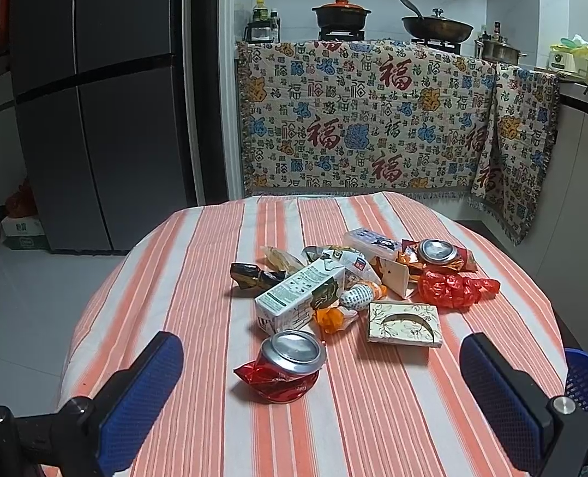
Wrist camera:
[request] distance from camera to the small patterned box @ (401, 323)?
[reply] 35.3 cm.
[request] distance from camera to the crumpled red wrapper @ (454, 288)?
[reply] 40.1 cm.
[request] Work out which of the striped bench @ (381, 457) and the green-and-white carton @ (298, 297) is closer to the camera.
[reply] The striped bench.
[request] Find the depth of the crushed red can @ (285, 365).
[reply] 29.2 cm.
